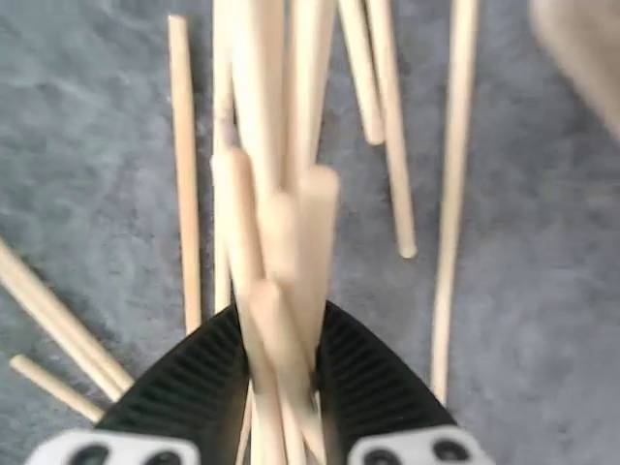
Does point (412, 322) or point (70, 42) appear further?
point (412, 322)

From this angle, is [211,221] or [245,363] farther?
[211,221]

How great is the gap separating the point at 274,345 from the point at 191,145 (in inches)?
2.62

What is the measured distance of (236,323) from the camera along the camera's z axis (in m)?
0.114

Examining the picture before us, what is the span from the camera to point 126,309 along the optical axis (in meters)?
0.166

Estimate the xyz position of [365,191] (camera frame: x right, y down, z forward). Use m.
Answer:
(0.016, -0.014, 0.145)

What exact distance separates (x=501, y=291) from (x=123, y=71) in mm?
146

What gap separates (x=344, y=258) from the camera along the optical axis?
156 millimetres

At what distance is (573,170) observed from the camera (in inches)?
5.57

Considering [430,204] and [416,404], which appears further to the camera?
[430,204]

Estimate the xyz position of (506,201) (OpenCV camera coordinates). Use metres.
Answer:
(0.063, -0.010, 0.147)

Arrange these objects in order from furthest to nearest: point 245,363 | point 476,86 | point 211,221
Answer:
point 211,221
point 476,86
point 245,363

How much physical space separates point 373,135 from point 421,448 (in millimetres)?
88

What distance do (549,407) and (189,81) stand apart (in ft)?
0.628

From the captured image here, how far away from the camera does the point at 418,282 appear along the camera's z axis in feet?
0.529

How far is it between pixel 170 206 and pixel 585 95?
0.135m

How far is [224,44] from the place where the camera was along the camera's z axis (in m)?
0.121

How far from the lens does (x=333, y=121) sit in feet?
0.441

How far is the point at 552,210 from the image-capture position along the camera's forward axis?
148mm

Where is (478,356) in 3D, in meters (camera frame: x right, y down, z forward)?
(0.064, 0.050, 0.177)

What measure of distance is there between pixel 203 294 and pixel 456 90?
0.365 feet

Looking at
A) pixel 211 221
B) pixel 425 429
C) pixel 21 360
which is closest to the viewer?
pixel 425 429

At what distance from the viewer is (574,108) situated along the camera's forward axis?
5.21 inches
